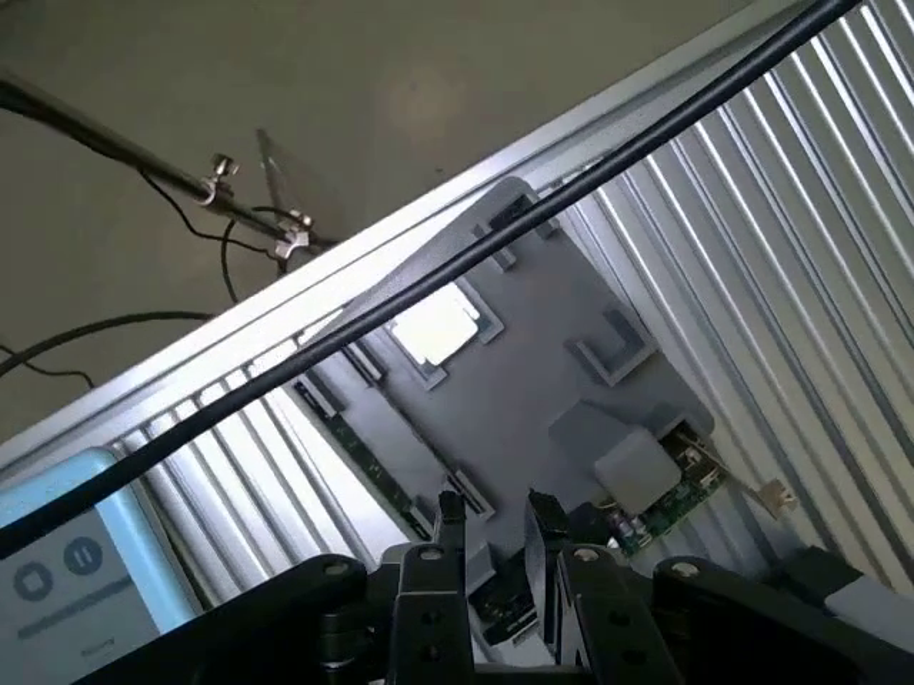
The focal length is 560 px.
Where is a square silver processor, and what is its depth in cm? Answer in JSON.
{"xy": [636, 471], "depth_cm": 23.0}
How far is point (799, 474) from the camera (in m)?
0.38
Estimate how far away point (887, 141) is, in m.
0.38
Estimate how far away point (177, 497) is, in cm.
37.5
